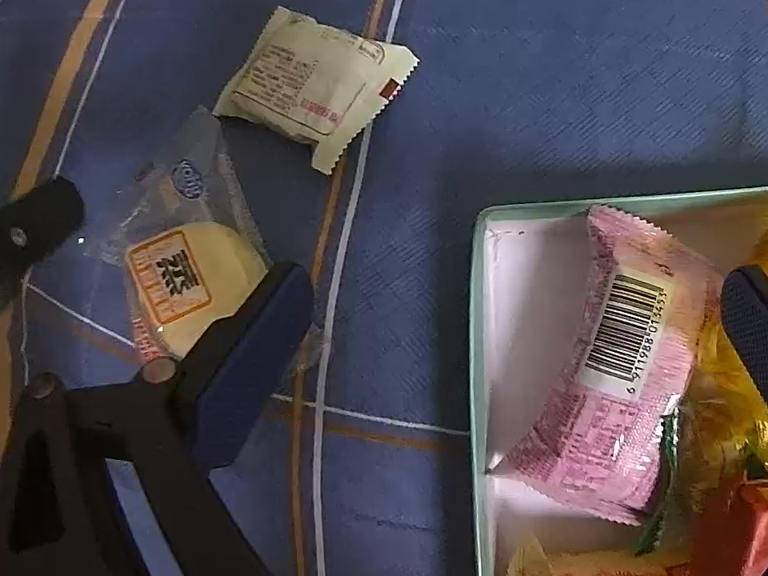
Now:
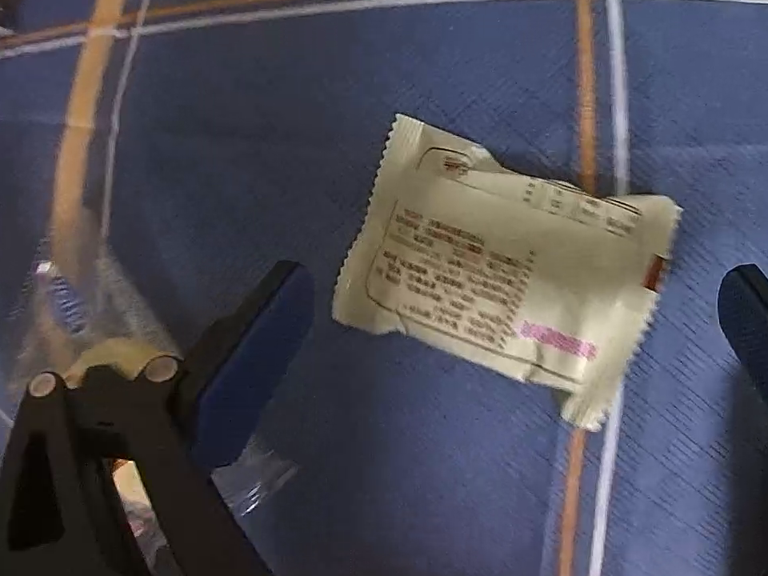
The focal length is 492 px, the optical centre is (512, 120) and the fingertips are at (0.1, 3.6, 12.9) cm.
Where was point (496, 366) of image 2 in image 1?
[284, 125]
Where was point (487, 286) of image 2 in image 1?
[290, 79]
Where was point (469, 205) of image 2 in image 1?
[293, 37]
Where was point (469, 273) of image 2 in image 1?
[283, 72]
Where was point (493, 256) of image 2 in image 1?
[297, 62]
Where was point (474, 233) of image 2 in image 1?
[291, 50]
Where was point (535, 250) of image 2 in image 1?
[318, 59]
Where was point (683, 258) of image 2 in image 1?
[411, 86]
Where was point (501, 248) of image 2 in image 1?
[302, 58]
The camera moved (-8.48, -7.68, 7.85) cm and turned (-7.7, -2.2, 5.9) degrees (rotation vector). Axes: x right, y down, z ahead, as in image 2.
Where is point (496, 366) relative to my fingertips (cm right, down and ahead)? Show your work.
In image 1: (284, 125)
Lens distortion: noticeable, but triangulation still works here
Without the rotation = (284, 125) rotated by (7.7, 2.2, -5.9) degrees = (304, 81)
Disparity in y = 81 - 366 = -285 px
Pixels from centre = 81 - 120 = -39 px
Depth = (focal length * move down - pixels from centre * move ahead) / disparity = (492 * (-7.68) - (-39) * 7.85) / (-285) = (-3778.56 - (-306.15)) / (-285) = -3472.41 / (-285) = 12.2 cm
Right of the camera ≈ -0.4 cm
Down from the camera ≈ 6.7 cm
Offset = (right, down, depth) - fingertips = (-0.4, 6.7, 12.2) - (0.1, 3.6, 12.9) = (-0.5, 3.1, -0.7) cm
If I closed now, would that point be between the fingertips? no
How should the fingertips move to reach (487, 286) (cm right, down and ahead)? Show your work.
In image 1: (290, 79)
Lens distortion: noticeable, but triangulation still works here
Without the rotation = (290, 79) rotated by (7.7, 2.2, -5.9) degrees = (302, 35)
Disparity in y = 35 - 286 = -251 px
Pixels from centre = 35 - 120 = -85 px
Depth = (focal length * move down - pixels from centre * move ahead) / disparity = (492 * (-7.68) - (-85) * 7.85) / (-251) = (-3778.56 - (-667.25)) / (-251) = -3111.31 / (-251) = 12.4 cm
Right of the camera = (x - centre x) * depth / focal length = (487 - 512) * 12.4 / 492 = -0.6 cm
Down from the camera = (y - centre y) * depth / focal length = (286 - 120) * 12.4 / 492 = 4.2 cm
Offset = (right, down, depth) - fingertips = (-0.6, 4.2, 12.4) - (0.1, 3.6, 12.9) = (-0.7, 0.6, -0.5) cm
If I closed now, would that point be between the fingertips? yes
